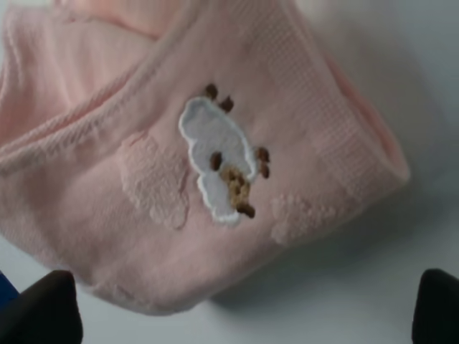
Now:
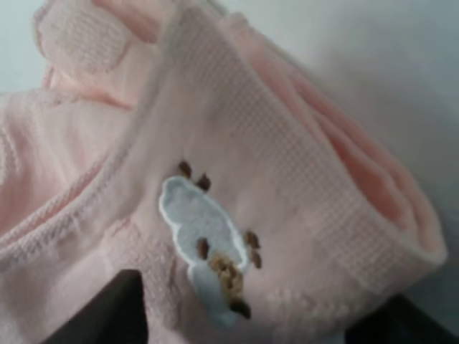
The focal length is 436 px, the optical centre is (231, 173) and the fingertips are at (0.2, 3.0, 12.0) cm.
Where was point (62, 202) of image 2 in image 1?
[80, 111]
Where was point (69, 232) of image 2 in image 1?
[88, 139]
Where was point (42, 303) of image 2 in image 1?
[58, 200]
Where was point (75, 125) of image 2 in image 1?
[88, 43]
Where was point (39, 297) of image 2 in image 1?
[55, 194]
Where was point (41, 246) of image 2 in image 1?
[60, 149]
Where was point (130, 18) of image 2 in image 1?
out of view
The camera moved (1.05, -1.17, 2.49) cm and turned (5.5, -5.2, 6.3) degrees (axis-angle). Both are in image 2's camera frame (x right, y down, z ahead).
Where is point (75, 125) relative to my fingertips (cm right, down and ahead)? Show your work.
Match in image 1: (88, 43)
Lens distortion: small
Without the rotation = (88, 43) rotated by (-5.5, 5.2, -6.3) degrees = (123, 104)
Disparity in x = 123 − 75 = 48 px
Pixels from centre = 123 − 231 = -108 px
Depth = (focal length × move right − pixels from centre × move ahead) ÷ disparity = (436 × 1.05 − (-108) × 2.49) ÷ 48 = (457.8 − (-268.92)) ÷ 48 = 726.72 ÷ 48 = 15.1 cm
Right of the camera = (x − centre x) × depth ÷ focal length = (75 − 231) × 15.1 ÷ 436 = -5.4 cm
Down from the camera = (y − centre y) × depth ÷ focal length = (125 − 173) × 15.1 ÷ 436 = -1.7 cm
From the fingertips = (right, down, depth) − fingertips = (-5.4, -1.7, 15.1) − (0.2, 3.0, 12.0) = (-5.6, -4.7, 3.1) cm
Between the fingers? no
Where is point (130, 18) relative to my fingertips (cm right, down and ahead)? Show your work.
Match in image 1: out of view, so can't triangulate
Estimated depth ≈ 14.4 cm
Right of the camera = (x − centre x) × depth ÷ focal length = (130 − 231) × 14.4 ÷ 436 = -3.3 cm
Down from the camera = (y − centre y) × depth ÷ focal length = (18 − 173) × 14.4 ÷ 436 = -5.1 cm
From the fingertips = (right, down, depth) − fingertips = (-3.3, -5.1, 14.4) − (0.2, 3.0, 12.0) = (-3.5, -8.1, 2.4) cm
Between the fingers? no
